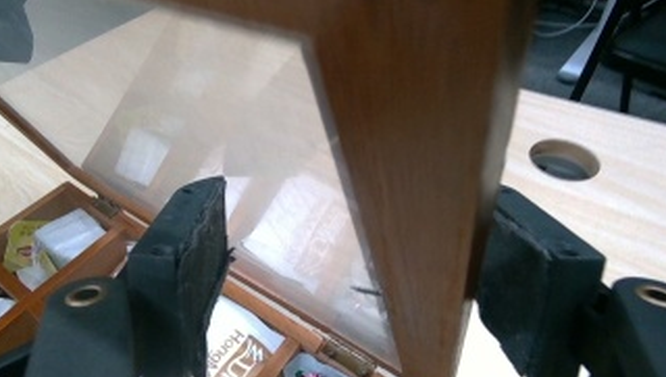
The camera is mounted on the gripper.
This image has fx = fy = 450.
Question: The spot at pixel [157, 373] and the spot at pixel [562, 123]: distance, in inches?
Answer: 15.8

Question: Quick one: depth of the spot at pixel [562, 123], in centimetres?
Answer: 39.4

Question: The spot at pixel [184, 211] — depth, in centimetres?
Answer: 8.2

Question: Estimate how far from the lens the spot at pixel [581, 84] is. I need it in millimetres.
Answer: 1011

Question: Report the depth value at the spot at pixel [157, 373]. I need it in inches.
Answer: 2.8

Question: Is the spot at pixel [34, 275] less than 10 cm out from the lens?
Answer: no

